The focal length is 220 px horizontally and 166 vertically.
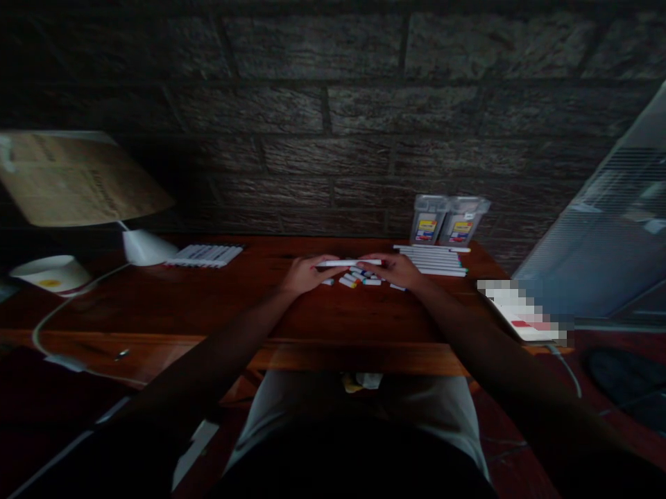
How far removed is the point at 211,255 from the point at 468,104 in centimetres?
69.3

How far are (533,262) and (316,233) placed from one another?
129.0 cm

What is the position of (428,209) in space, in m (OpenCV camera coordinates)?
(0.221, -0.123, 0.490)

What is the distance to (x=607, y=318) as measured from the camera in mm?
891

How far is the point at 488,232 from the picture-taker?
0.584m

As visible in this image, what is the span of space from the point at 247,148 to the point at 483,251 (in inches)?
25.91

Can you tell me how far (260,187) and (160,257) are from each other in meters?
0.320

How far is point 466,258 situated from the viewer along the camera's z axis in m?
0.493

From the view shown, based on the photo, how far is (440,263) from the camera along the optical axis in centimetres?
47.8

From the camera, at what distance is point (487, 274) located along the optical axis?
1.473ft

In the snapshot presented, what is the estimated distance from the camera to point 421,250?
53.7 centimetres

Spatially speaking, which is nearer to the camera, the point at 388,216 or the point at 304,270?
the point at 304,270

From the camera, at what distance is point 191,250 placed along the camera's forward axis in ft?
1.952

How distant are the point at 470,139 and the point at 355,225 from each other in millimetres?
370

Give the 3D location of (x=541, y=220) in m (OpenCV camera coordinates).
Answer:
(0.563, -0.104, 0.533)

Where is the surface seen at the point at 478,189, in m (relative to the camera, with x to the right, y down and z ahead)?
(0.360, -0.197, 0.509)

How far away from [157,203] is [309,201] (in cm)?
30.8

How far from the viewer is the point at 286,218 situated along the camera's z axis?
2.151ft

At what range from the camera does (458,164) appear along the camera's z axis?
47.8 centimetres

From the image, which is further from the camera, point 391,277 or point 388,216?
point 388,216
